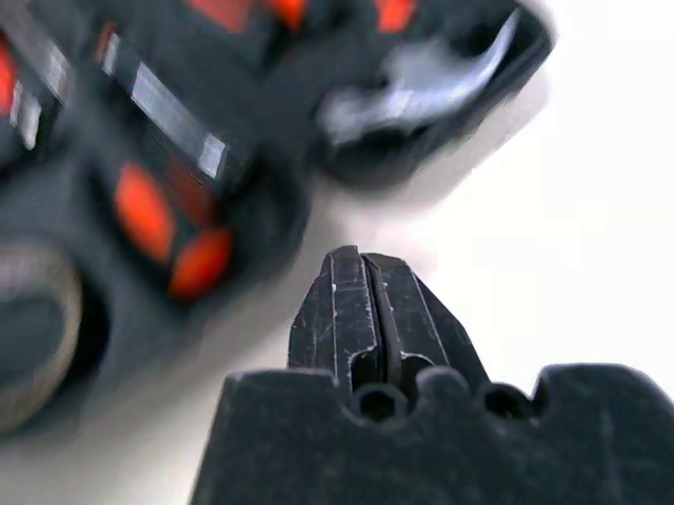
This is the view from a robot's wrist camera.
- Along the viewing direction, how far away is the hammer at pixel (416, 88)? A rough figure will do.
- 16 centimetres
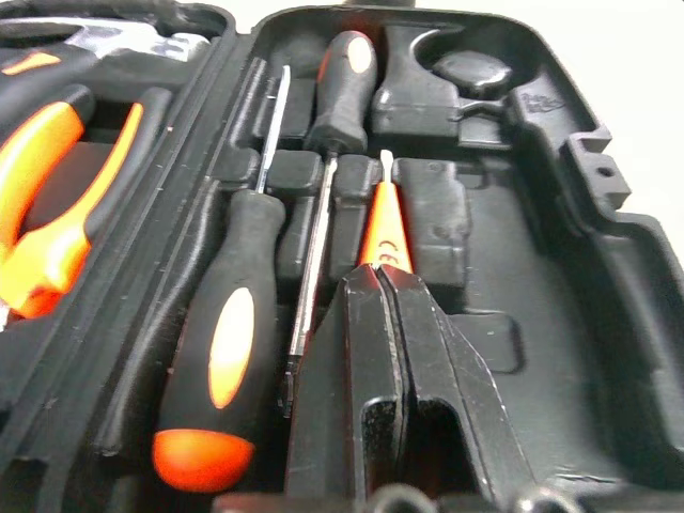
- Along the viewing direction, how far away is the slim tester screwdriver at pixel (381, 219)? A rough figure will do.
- 12 centimetres
